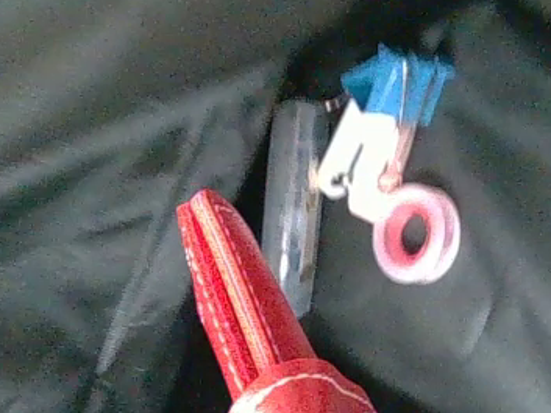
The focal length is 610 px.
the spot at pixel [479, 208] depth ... 32.3 cm
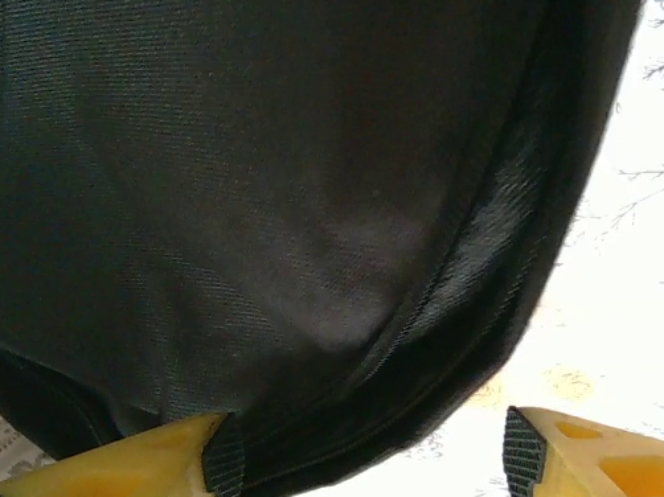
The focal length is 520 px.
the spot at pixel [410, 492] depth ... 30.3 cm
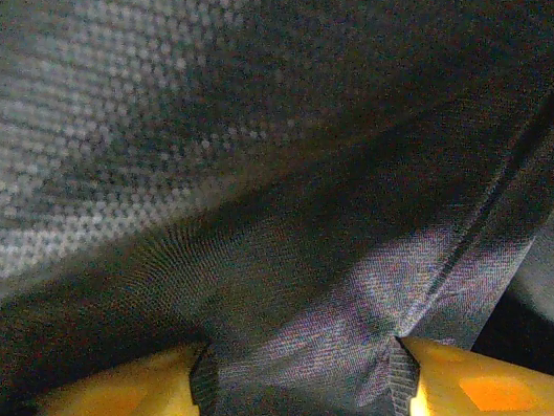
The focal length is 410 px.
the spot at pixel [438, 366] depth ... 7.4 cm
